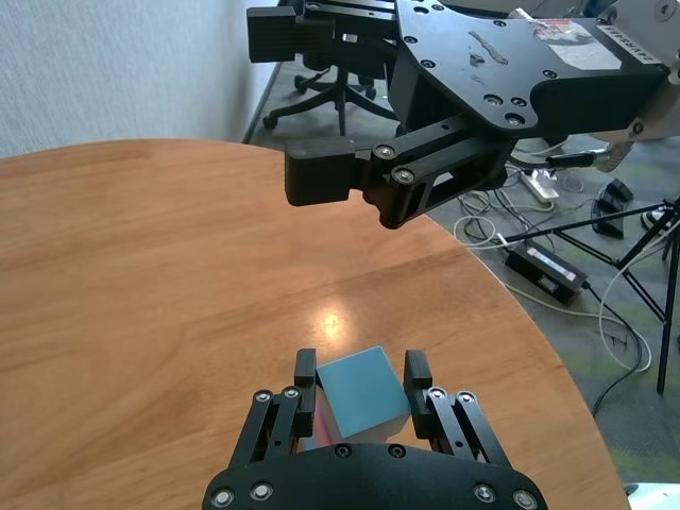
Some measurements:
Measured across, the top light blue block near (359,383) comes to 1.1 in.
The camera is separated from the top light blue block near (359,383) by 6.2 in.
